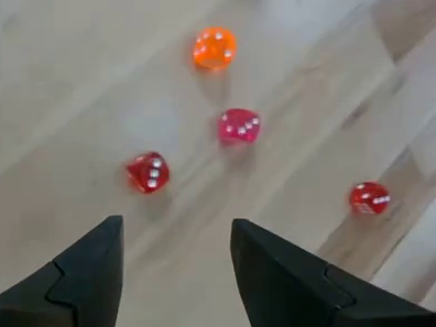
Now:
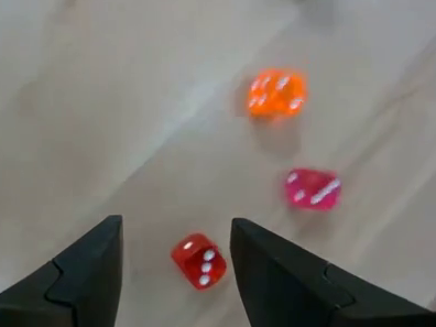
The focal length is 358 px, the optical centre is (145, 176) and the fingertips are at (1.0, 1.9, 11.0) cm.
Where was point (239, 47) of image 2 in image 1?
[187, 10]
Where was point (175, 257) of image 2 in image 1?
[127, 166]
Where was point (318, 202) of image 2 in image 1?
[243, 133]
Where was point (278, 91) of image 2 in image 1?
[215, 43]
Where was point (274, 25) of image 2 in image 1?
[214, 0]
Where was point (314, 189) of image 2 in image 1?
[240, 124]
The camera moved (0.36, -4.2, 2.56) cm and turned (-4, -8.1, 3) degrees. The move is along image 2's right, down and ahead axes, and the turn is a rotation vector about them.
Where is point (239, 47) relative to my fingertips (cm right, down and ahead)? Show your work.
Match in image 1: (187, 10)
Lens distortion: small
Corrected for the turn = (187, 10) rotated by (4, 8.1, -3) degrees = (232, -30)
Shift in y = -30 - 47 = -77 px
Pixels from centre = -30 - 176 = -206 px
Depth = (focal length * move down - pixels from centre * move ahead) / shift = (358 * (-4.2) - (-206) * 2.56) / (-77) = (-1503.6 - (-527.36)) / (-77) = -976.24 / (-77) = 12.7 cm
Right of the camera = (x - centre x) * depth / focal length = (239 - 145) * 12.7 / 358 = 3.3 cm
Down from the camera = (y - centre y) * depth / focal length = (47 - 176) * 12.7 / 358 = -4.6 cm
Offset = (right, down, depth) - fingertips = (3.3, -4.6, 12.7) - (1.0, 1.9, 11.0) = (2.3, -6.5, 1.7) cm
If I closed now, would that point be between the fingertips? no
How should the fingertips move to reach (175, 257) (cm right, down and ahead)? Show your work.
Match in image 1: (127, 166)
Lens distortion: small
Corrected for the turn = (127, 166) rotated by (4, 8.1, -3) degrees = (177, 140)
Shift in y = 140 - 257 = -117 px
Pixels from centre = 140 - 176 = -36 px
Depth = (focal length * move down - pixels from centre * move ahead) / shift = (358 * (-4.2) - (-36) * 2.56) / (-117) = (-1503.6 - (-92.16)) / (-117) = -1411.44 / (-117) = 12.1 cm
Right of the camera = (x - centre x) * depth / focal length = (175 - 145) * 12.1 / 358 = 1.0 cm
Down from the camera = (y - centre y) * depth / focal length = (257 - 176) * 12.1 / 358 = 2.7 cm
Offset = (right, down, depth) - fingertips = (1.0, 2.7, 12.1) - (1.0, 1.9, 11.0) = (0.0, 0.8, 1.1) cm
If I closed now, would that point be between the fingertips? maybe
